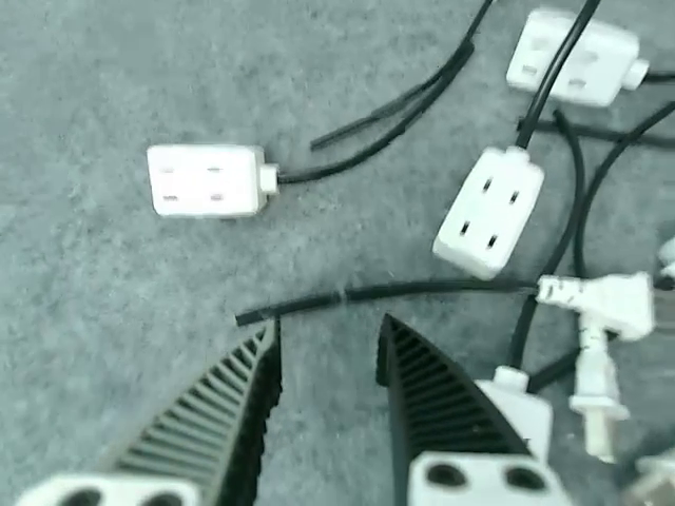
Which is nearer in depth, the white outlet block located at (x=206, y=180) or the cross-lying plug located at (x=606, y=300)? The cross-lying plug
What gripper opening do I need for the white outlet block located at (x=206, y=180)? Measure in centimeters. 3.2 cm
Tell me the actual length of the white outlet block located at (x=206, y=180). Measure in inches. 2.2 in
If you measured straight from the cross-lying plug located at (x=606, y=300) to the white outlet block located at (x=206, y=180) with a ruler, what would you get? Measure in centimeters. 16.9 cm
